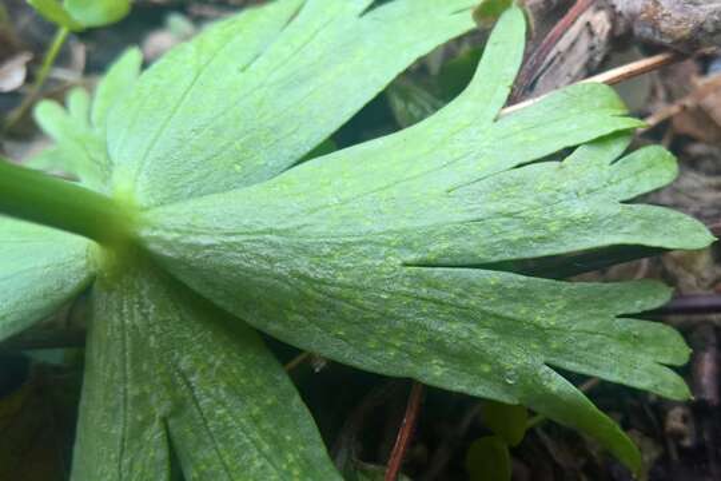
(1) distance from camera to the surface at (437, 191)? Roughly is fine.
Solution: About 10 cm.
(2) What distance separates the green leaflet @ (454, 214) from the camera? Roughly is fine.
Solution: About 10 cm.
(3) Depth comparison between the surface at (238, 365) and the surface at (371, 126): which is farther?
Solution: The surface at (371, 126).
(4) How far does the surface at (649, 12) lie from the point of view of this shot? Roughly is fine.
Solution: About 11 cm.
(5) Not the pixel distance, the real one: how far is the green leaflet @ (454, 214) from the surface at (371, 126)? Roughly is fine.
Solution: About 4 cm.
